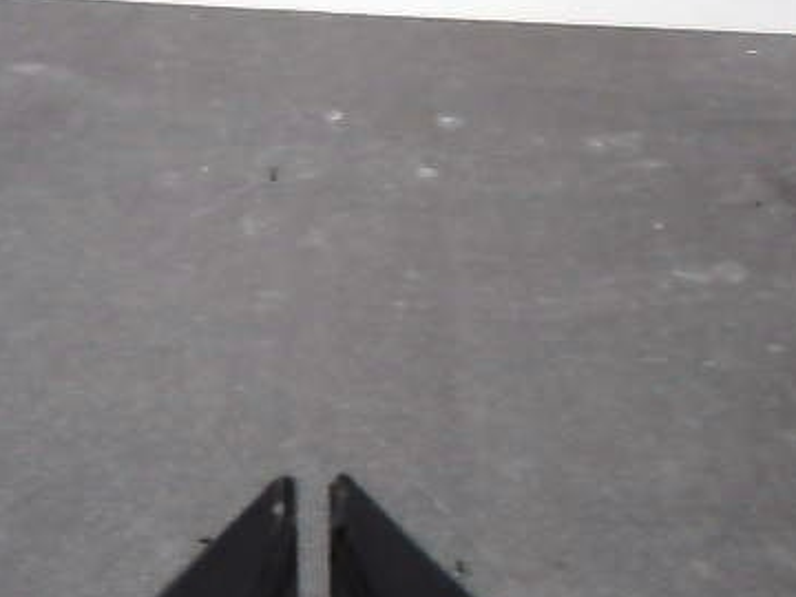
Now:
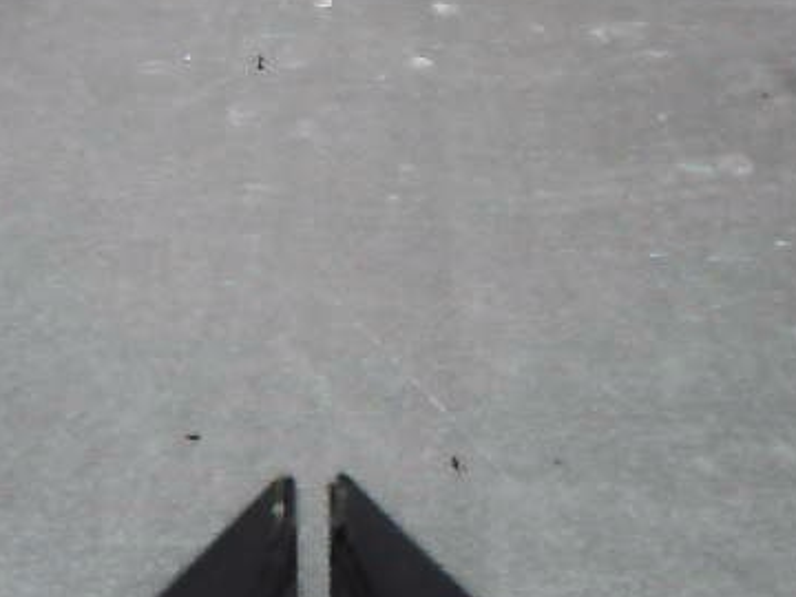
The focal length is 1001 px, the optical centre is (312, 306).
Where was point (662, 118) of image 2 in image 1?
[658, 226]
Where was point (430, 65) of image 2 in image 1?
[435, 175]
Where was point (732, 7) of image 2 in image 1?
[725, 118]
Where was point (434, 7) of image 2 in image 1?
[439, 120]
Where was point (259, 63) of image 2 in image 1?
[273, 174]
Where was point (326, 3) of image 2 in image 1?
[337, 116]
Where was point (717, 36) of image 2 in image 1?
[710, 146]
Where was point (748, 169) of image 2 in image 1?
[742, 276]
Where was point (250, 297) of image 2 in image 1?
[262, 402]
